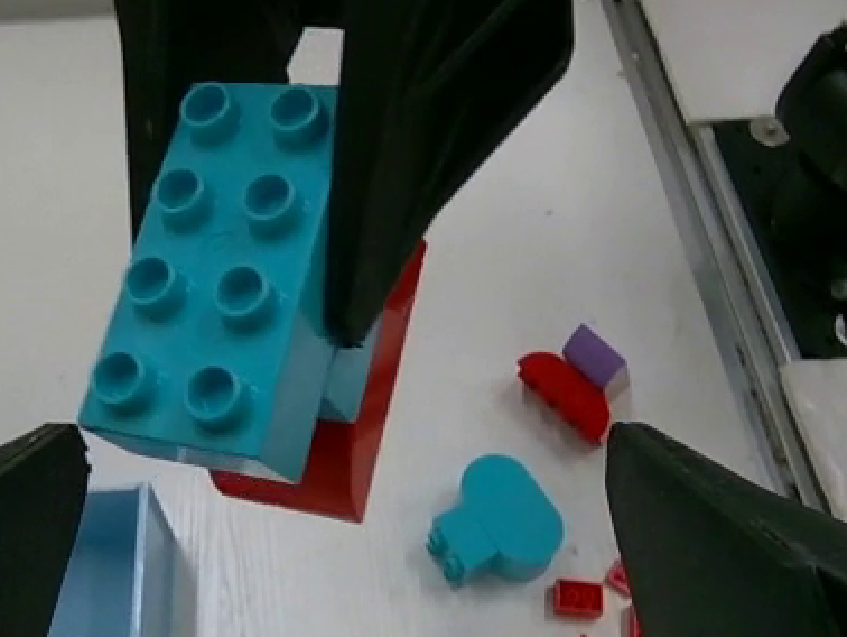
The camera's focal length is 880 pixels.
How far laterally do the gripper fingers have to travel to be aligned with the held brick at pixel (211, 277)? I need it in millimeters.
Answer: left by 19 millimeters
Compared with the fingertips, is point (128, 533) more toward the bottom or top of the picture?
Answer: bottom
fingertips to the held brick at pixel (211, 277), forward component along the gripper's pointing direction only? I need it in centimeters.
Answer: about 1.3 centimeters
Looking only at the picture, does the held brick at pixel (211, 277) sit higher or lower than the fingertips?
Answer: higher
